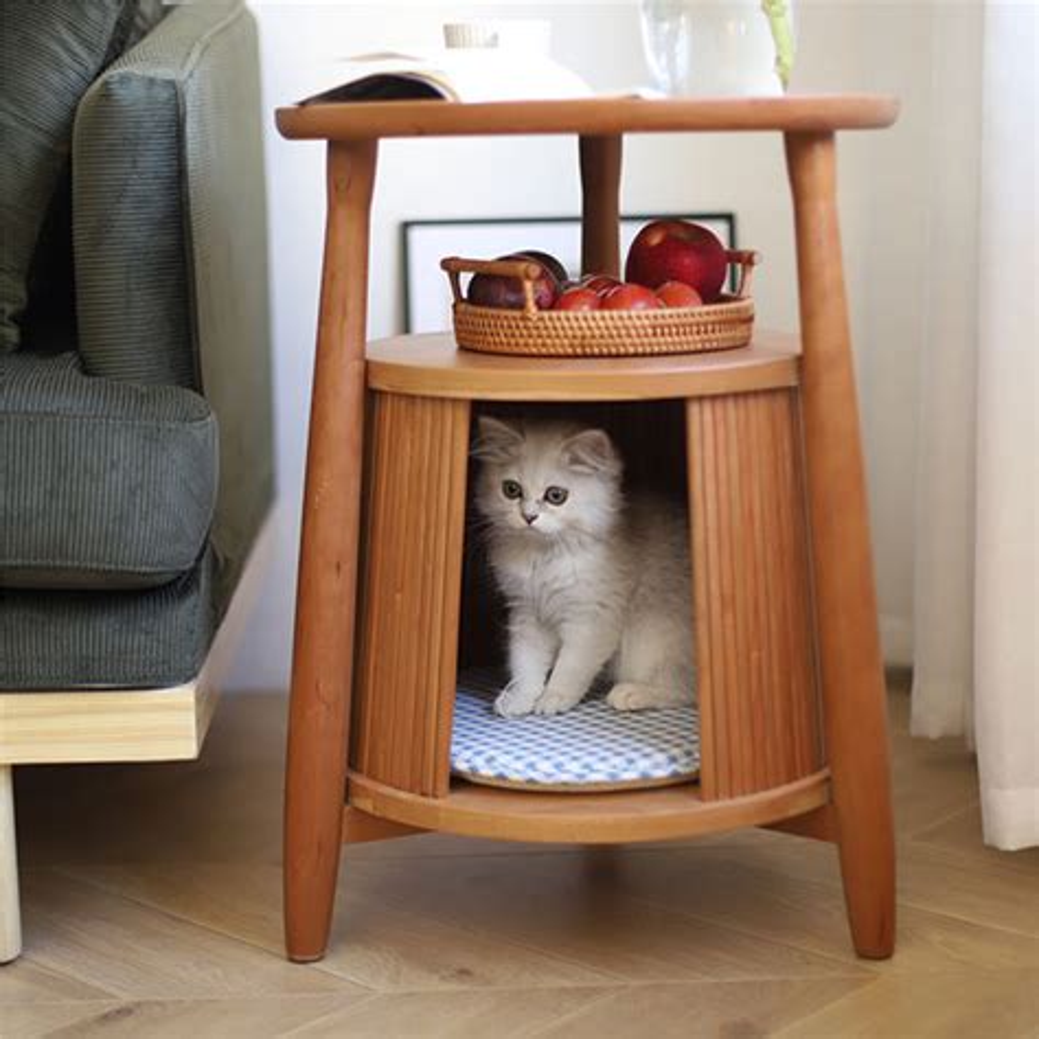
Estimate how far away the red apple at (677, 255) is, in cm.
231.3
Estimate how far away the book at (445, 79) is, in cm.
210.0
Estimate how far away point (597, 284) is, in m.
2.279
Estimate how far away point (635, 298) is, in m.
2.215
